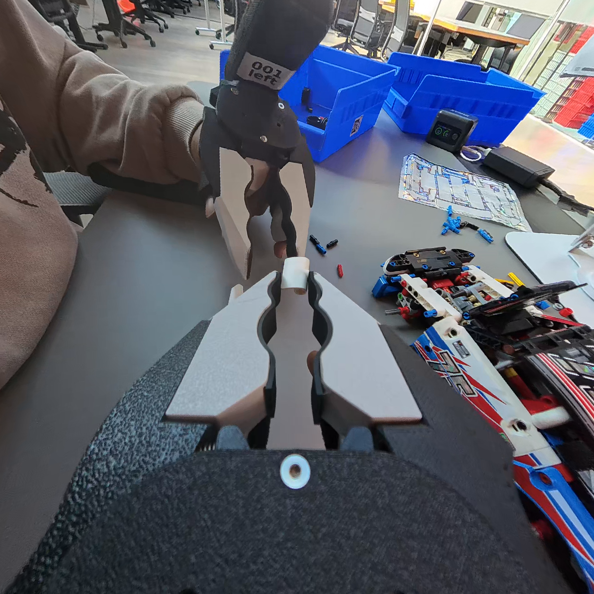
In camera coordinates, the grey tabletop at (135, 276) has a depth of 0.23 metres.
From the lens, the spot at pixel (528, 145) is about 2.91 metres away.
The z-distance from the camera to the spot at pixel (576, 128) is 3.56 metres.
The nearer to the camera, of the spot at pixel (221, 12) and the spot at pixel (500, 286), is the spot at pixel (500, 286).
The spot at pixel (165, 69) lies at a distance from the grey tabletop at (135, 276) of about 3.79 metres.
Between the spot at pixel (18, 403) and the spot at pixel (212, 261), the one that lies farther from the camera is the spot at pixel (212, 261).
